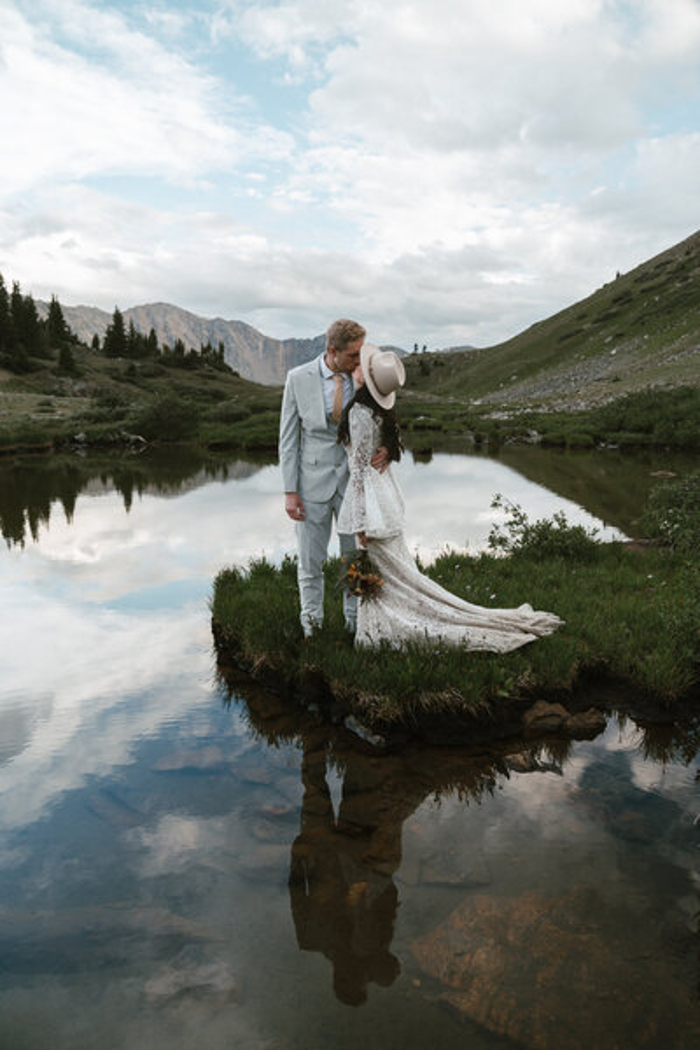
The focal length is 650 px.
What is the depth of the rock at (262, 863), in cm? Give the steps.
Opposite edges: (240, 863), (289, 863)
True span ≈ 34.7 cm
Span in pixels = 289 − 240 = 49 px
Depth = focal length × true span / span in pixels = 650 × 34.7 / 49 = 460.3 cm
